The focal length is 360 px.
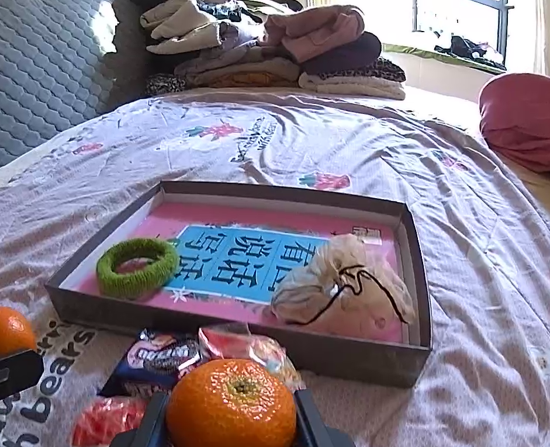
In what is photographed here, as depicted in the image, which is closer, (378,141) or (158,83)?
(378,141)

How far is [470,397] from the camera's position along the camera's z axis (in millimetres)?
198

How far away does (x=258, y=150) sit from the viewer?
60.4 centimetres

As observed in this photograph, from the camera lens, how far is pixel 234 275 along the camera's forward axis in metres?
0.308

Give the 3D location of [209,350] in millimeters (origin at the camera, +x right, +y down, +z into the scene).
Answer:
(-32, 62, 166)

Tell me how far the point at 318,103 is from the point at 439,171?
45.7 centimetres

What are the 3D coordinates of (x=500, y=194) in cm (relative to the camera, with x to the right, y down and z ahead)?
(36.9, -7.0, 50.8)

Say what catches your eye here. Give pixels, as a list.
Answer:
- tray (237, 312)

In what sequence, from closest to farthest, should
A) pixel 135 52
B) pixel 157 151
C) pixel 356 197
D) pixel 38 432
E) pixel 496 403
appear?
pixel 38 432 < pixel 496 403 < pixel 356 197 < pixel 157 151 < pixel 135 52

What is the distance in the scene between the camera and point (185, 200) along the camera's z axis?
1.462ft

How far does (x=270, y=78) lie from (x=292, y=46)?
0.156m

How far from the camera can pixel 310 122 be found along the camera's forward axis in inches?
29.28

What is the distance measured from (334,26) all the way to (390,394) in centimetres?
124.2

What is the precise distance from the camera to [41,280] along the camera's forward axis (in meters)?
0.304

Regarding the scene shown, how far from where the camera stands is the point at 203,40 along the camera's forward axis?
1.206 metres

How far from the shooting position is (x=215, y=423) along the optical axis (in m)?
0.081

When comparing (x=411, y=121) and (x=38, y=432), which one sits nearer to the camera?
(x=38, y=432)

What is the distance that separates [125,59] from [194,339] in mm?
1330
